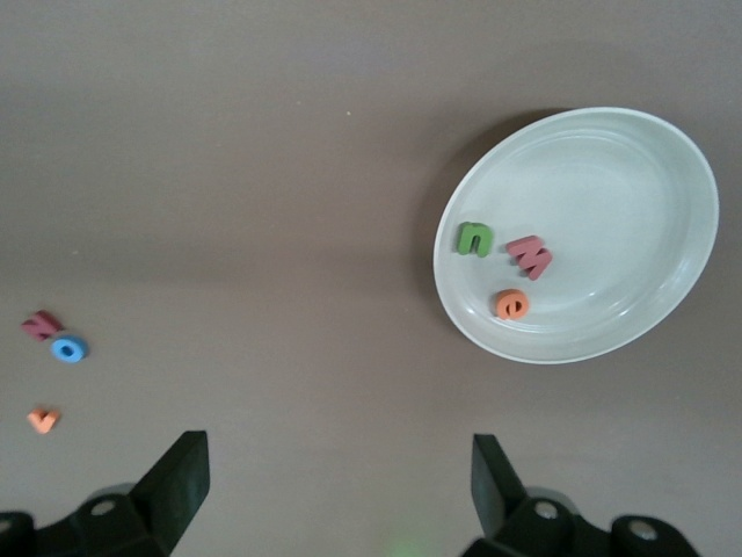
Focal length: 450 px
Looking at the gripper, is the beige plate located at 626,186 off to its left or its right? Hmm, right.
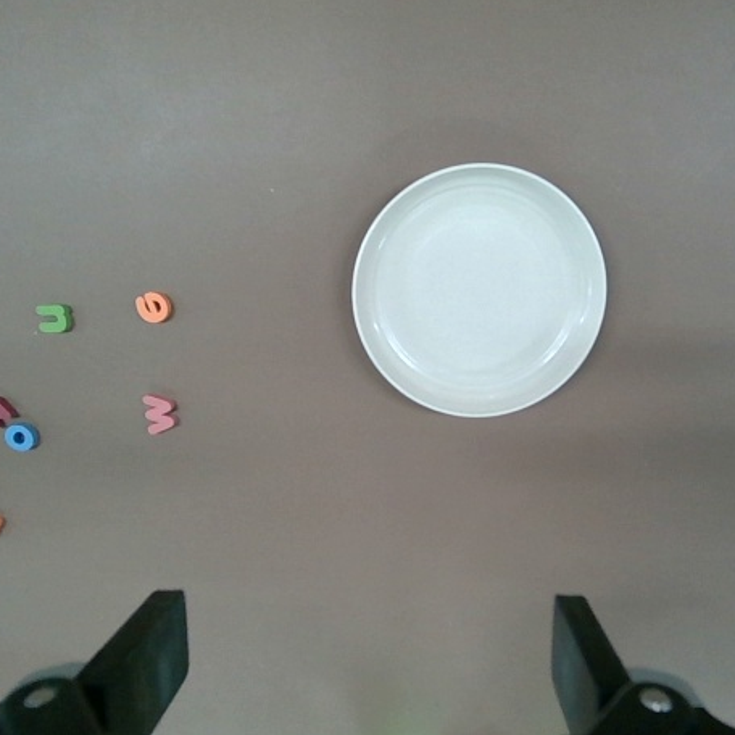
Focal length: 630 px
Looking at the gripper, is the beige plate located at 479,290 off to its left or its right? Hmm, right.
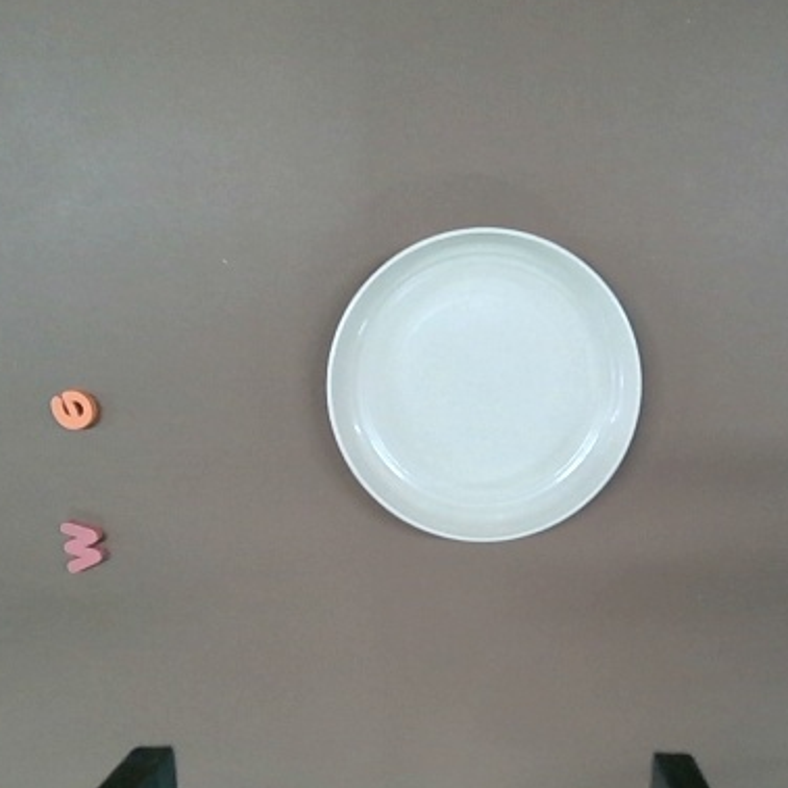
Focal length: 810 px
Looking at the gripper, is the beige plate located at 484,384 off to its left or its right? Hmm, right.
